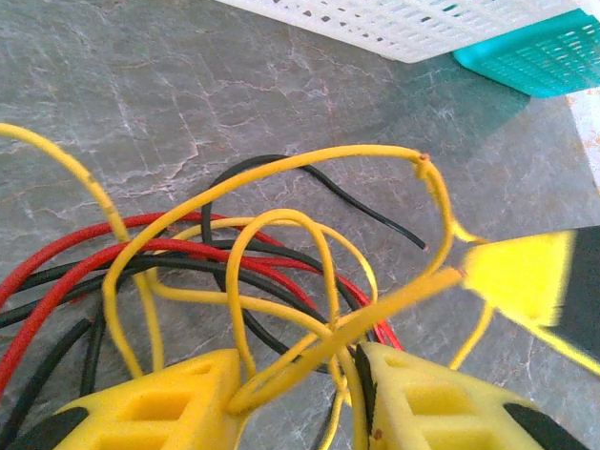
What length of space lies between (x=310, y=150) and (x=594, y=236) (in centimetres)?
11.7

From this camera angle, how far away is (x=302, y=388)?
14.7 cm

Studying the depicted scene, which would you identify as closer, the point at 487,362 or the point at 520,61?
the point at 487,362

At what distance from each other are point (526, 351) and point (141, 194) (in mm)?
275

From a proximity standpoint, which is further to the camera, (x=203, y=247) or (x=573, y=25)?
(x=573, y=25)

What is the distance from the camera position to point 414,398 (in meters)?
0.07

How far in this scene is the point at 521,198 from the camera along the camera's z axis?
330 millimetres

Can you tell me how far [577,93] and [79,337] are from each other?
69.9 cm

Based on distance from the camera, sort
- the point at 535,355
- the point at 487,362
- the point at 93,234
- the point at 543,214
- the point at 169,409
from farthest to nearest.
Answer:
1. the point at 543,214
2. the point at 535,355
3. the point at 487,362
4. the point at 93,234
5. the point at 169,409

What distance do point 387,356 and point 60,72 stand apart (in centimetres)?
13.1

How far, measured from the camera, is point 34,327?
0.09 m

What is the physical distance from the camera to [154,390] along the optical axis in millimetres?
71

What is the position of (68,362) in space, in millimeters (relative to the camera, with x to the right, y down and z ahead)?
(-65, 38, 103)

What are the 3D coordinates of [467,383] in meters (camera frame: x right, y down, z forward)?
(0.031, 0.030, 0.070)

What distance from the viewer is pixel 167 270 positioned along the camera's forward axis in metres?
0.13

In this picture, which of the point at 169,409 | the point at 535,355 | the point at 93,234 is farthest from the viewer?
the point at 535,355

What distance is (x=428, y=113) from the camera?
0.27 meters

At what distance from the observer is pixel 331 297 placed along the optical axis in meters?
0.12

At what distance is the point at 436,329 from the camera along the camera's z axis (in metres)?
0.21

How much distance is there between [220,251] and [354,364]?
0.05 metres

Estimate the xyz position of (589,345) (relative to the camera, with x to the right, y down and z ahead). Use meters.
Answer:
(0.092, 0.038, 0.119)

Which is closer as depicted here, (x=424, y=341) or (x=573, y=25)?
(x=424, y=341)

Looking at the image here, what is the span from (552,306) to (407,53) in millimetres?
171
